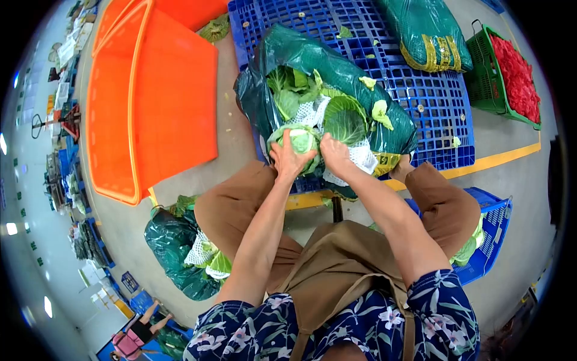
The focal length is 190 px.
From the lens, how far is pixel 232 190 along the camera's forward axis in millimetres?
437

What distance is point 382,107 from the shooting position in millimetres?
506

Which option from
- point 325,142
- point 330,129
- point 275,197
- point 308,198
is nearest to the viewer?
point 275,197

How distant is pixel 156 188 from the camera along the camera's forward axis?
1200mm

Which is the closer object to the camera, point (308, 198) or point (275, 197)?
point (275, 197)

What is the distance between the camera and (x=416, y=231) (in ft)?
0.75

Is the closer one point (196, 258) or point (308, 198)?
point (196, 258)

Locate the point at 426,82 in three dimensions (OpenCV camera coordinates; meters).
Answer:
(0.663, -0.454, 0.549)

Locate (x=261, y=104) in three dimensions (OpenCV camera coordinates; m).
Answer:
(-0.067, -0.273, 0.604)

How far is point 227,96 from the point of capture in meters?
0.91

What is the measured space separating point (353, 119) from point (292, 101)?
21.7 cm

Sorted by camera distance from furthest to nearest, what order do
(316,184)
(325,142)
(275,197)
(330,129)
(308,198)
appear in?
(308,198), (316,184), (330,129), (325,142), (275,197)

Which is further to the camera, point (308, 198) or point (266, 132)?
point (308, 198)

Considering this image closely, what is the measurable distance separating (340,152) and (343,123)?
0.614 feet

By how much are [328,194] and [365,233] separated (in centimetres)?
49.0

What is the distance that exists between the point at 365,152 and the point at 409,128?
219mm

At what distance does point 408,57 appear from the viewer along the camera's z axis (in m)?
0.46

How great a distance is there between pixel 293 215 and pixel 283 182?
0.61 metres

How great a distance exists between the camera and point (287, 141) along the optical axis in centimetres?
48.8

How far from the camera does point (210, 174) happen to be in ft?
3.50

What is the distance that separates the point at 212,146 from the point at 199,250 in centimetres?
54.4

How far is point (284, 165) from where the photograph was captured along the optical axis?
1.513 feet

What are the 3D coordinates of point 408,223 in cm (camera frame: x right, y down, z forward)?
(21.0, 6.7, 24.6)
